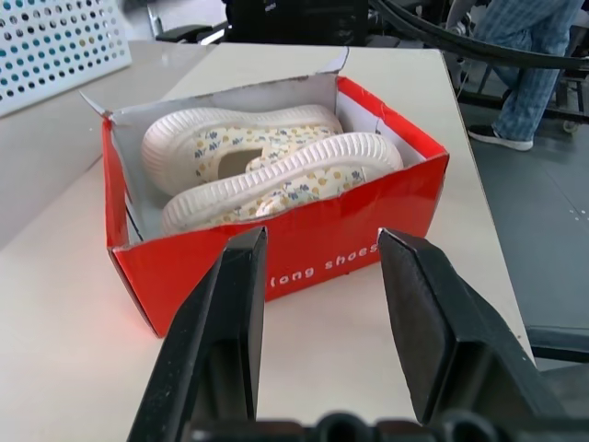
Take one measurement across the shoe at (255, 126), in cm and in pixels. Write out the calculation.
Physical size ≈ 13.5 cm
Endpoints: (143, 164), (318, 105)
Size in the image = √((318 − 143)² + (164 − 105)²) = 185 px
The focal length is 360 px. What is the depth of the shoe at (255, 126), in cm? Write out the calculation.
Depth = focal length × physical size / size in the image = 360 × 13.5 / 185 = 26.3 cm
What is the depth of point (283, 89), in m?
0.28
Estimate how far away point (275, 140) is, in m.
0.25
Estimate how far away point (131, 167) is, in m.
0.27
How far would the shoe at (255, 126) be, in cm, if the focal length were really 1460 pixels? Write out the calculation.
Depth = focal length × physical size / size in the image = 1460 × 13.5 / 185 = 106.5 cm
